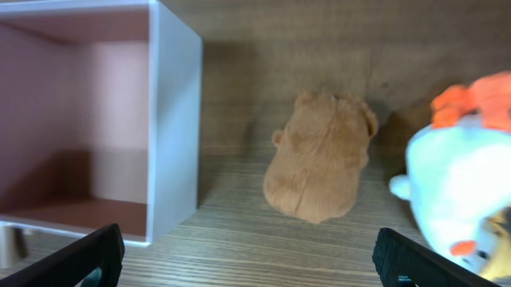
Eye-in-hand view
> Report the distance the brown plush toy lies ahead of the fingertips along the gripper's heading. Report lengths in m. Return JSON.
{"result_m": 0.103}
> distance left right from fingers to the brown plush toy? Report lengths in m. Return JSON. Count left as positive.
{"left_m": -0.054}
